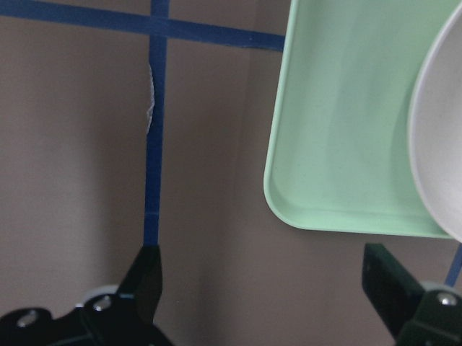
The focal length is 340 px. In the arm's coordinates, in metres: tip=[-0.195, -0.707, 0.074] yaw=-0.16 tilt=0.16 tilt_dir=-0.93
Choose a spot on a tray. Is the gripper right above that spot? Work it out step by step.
Tray: at (337, 169)
Spot straight below the gripper: (243, 194)
Error right in the picture ≈ 0.064 m
Error up in the picture ≈ 0.015 m
Picture right, in the arm's axes = (cos(yaw), sin(yaw)) = (cos(-0.16), sin(-0.16)) = (0.987, -0.159)
Picture up, in the arm's axes = (-sin(yaw), cos(yaw)) = (0.159, 0.987)
Move = error right * picture right + error up * picture up = 0.064 * (0.987, -0.159) + 0.015 * (0.159, 0.987) = (0.066, 0.005) m
Target = tip + move = (-0.195, -0.707) + (0.066, 0.005) = (-0.129, -0.702) m
Length of the move = sqrt(0.066^2 + 0.005^2) = 0.066 m
Lined up (within 0.02 m)? 0.066 >= 0.02, so no
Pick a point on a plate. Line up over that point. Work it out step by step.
Plate: at (435, 111)
Spot straight below the gripper: (243, 194)
Error right in the picture ≈ 0.124 m
Error up in the picture ≈ 0.054 m
Picture right, in the arm's axes = (cos(yaw), sin(yaw)) = (cos(-0.16), sin(-0.16)) = (0.987, -0.159)
Picture up, in the arm's axes = (-sin(yaw), cos(yaw)) = (0.159, 0.987)
Move = error right * picture right + error up * picture up = 0.124 * (0.987, -0.159) + 0.054 * (0.159, 0.987) = (0.131, 0.034) m
Target = tip + move = (-0.195, -0.707) + (0.131, 0.034) = (-0.064, -0.673) m
Length of the move = sqrt(0.131^2 + 0.034^2) = 0.135 m
Lined up to begin with (within 0.02 m)? 0.135 >= 0.02, so no
